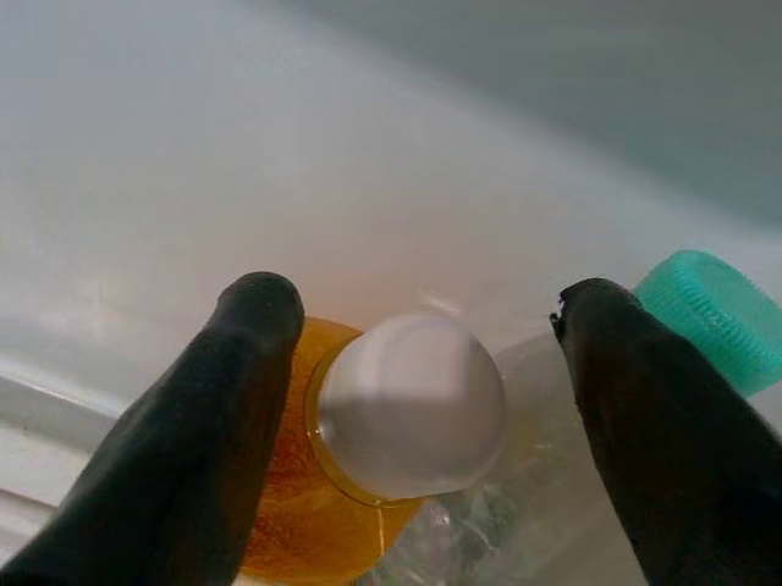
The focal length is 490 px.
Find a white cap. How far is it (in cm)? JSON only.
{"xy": [411, 403], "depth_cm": 8.5}
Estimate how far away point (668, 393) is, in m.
0.07
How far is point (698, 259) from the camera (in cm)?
9.8
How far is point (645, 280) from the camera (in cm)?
10.4
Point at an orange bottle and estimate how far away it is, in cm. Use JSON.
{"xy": [348, 479], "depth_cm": 9.7}
